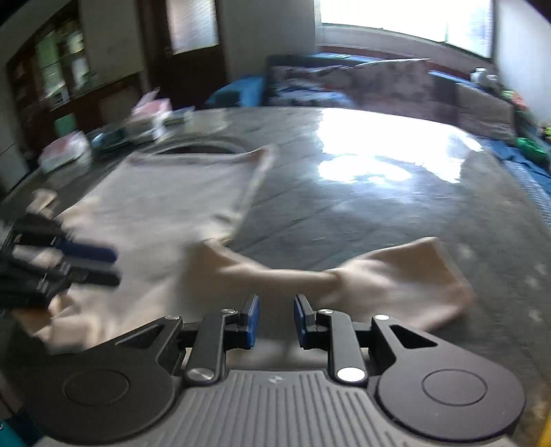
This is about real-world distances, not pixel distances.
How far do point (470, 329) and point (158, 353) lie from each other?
0.217 metres

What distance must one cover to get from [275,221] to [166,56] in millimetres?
2780

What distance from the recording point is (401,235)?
236mm

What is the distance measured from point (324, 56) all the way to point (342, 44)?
2.254 feet

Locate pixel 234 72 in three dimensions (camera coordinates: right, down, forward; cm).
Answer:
(-35.4, -143.0, 186.6)

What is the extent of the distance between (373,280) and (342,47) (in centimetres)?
235.9

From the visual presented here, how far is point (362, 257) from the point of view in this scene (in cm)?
21.0

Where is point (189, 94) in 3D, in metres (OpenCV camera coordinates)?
(-0.871, -1.446, 2.200)

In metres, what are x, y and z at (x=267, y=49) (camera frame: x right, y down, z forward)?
(-0.068, -1.548, 1.696)

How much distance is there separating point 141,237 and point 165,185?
108 mm

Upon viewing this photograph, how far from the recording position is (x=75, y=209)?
29.4cm

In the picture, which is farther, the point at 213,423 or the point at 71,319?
the point at 71,319

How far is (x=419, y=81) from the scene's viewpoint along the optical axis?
1.431 m

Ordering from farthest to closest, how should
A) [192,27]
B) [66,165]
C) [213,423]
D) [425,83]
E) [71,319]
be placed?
[192,27], [425,83], [66,165], [71,319], [213,423]

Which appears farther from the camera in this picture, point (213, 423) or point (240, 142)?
point (240, 142)

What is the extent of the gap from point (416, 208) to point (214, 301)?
0.239 m

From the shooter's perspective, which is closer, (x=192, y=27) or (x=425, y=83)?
(x=425, y=83)

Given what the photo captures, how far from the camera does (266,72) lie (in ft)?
5.783

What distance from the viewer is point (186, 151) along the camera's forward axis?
0.416 meters

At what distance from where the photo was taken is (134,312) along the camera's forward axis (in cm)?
18.5

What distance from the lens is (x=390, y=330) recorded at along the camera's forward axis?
78mm

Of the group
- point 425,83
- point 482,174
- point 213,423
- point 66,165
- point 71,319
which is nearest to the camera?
point 213,423

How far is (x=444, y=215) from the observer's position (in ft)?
0.832
